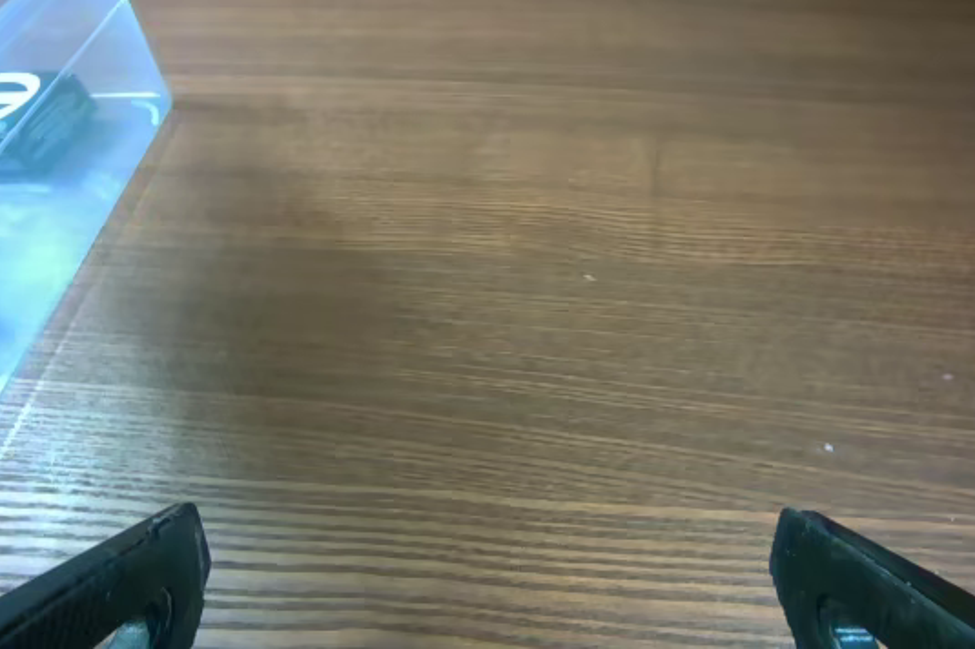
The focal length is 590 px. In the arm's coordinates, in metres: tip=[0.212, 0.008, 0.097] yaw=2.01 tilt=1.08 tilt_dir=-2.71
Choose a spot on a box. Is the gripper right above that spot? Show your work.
Box: at (46, 86)
Where the gripper would land: (501, 647)
Error right in the picture ≈ -0.199 m
Error up in the picture ≈ 0.200 m
Picture right, in the arm's axes = (cos(yaw), sin(yaw)) = (cos(2.01), sin(2.01)) = (-0.425, 0.905)
Picture up, in the arm's axes = (-sin(yaw), cos(yaw)) = (-0.905, -0.425)
Move = error right · picture right + error up · picture up = -0.199 · (-0.425, 0.905) + 0.200 · (-0.905, -0.425) = (-0.096, -0.265) m
New position = tip + move = (0.212, 0.008) + (-0.096, -0.265) = (0.116, -0.257) m
Length of the move = √((-0.096)² + (-0.265)²) = 0.282 m
Lined up (within 0.02 m)? 0.282 ≥ 0.02, so no
